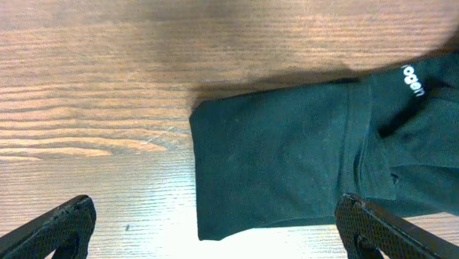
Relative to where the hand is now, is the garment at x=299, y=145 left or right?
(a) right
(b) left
(a) right
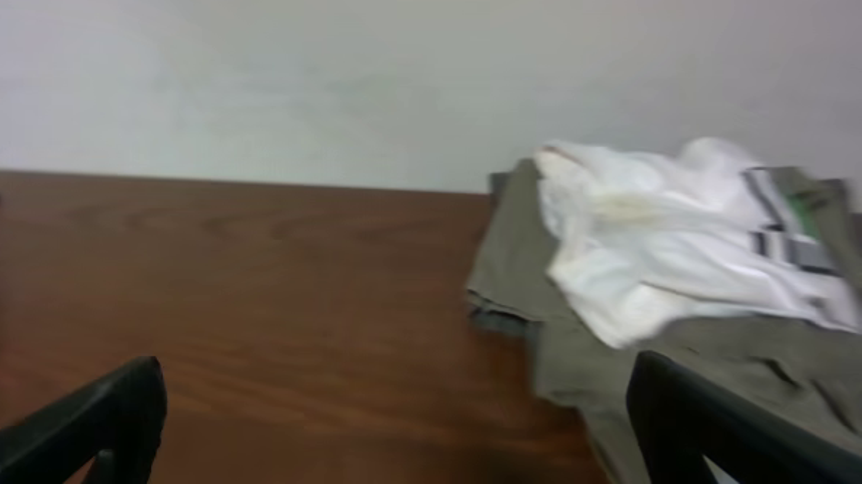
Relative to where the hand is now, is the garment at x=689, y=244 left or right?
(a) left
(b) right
(b) right
